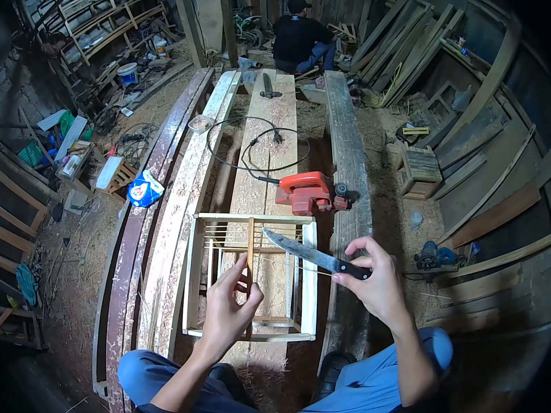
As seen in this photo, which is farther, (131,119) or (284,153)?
(131,119)

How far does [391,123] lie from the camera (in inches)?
66.12

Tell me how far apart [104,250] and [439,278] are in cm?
250.9

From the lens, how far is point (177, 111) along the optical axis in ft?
3.25

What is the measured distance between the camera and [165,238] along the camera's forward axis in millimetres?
689

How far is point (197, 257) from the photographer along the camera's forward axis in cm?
34.4

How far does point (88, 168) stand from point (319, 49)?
2647mm

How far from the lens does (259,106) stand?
3.258 feet

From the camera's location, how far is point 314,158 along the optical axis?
1.37 meters

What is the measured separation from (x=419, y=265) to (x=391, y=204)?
48.4cm

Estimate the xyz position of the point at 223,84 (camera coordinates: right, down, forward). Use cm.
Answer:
(-30.0, -74.3, 110.0)

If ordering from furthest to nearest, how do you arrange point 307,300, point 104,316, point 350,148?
1. point 350,148
2. point 104,316
3. point 307,300

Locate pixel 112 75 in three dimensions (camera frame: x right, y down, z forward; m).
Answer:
(-2.365, -2.004, 1.975)

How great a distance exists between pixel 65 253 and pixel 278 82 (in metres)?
2.30

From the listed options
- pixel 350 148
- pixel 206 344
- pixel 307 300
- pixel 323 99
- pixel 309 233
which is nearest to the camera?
pixel 206 344

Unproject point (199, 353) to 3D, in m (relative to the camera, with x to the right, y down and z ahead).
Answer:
(-0.102, 0.209, 0.232)

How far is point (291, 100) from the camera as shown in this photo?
1029 millimetres

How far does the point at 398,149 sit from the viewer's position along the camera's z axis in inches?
59.28

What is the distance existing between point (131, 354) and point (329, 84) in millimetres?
1482

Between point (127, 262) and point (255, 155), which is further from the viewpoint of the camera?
point (255, 155)

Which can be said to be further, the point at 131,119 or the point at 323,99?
the point at 131,119

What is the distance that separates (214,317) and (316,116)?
1772 millimetres

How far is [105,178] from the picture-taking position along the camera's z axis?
1.18 meters
